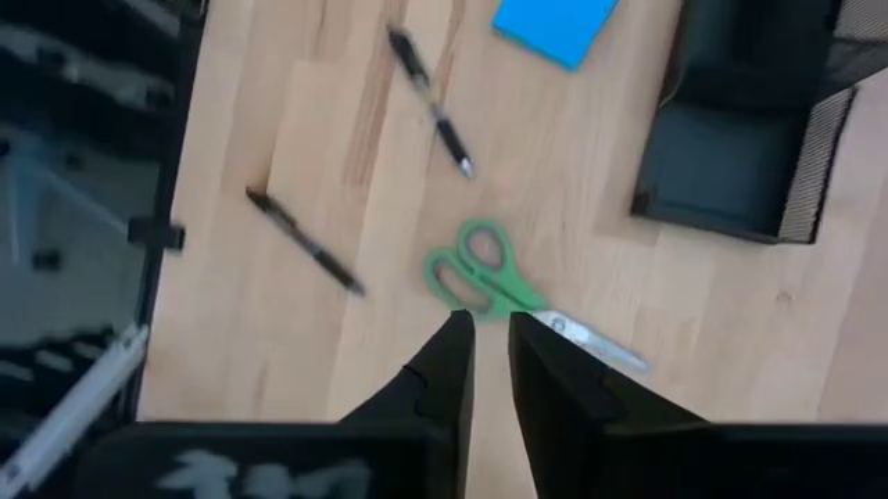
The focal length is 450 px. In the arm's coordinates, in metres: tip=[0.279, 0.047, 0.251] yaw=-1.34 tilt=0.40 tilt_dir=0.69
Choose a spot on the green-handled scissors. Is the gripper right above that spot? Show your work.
Green-handled scissors: pixel (486, 275)
Going straight down, the gripper lands at: (517, 274)
Error right in the image ≈ -0.025 m
Error up in the image ≈ -0.001 m
Image right, in the arm's axes = (cos(yaw), sin(yaw)) = (cos(-1.34), sin(-1.34)) = (0.229, -0.973)
Image up, in the arm's axes = (-sin(yaw), cos(yaw)) = (0.973, 0.229)
Move = error right × image right + error up × image up = -0.025 × (0.229, -0.973) + (-0.001) × (0.973, 0.229) = (-0.007, 0.024) m
New position = tip + move = (0.279, 0.047) + (-0.007, 0.024) = (0.272, 0.071) m
Distance to move = √((-0.007)² + 0.024²) = 0.025 m
Lined up (within 0.02 m)? 0.025 ≥ 0.02, so no
